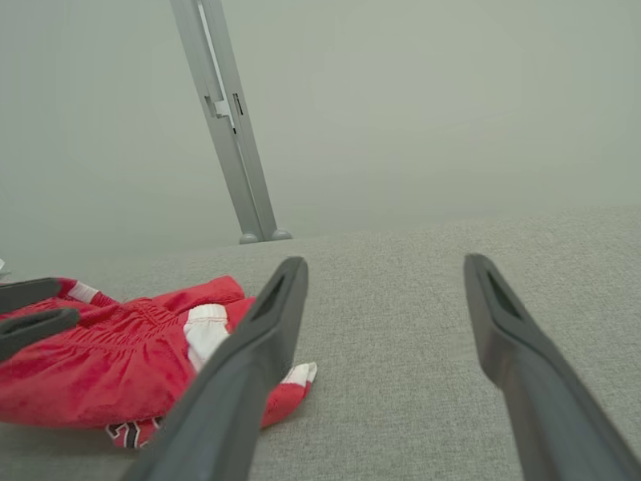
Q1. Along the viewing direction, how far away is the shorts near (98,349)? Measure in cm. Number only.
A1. 25.6

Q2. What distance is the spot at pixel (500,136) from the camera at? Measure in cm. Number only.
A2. 66.6

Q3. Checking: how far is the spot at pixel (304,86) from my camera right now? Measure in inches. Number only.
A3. 26.5

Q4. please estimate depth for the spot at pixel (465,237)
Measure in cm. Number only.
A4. 40.1

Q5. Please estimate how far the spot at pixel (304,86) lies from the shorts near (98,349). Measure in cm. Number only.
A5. 54.2

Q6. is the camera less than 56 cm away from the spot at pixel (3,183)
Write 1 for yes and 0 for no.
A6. 0

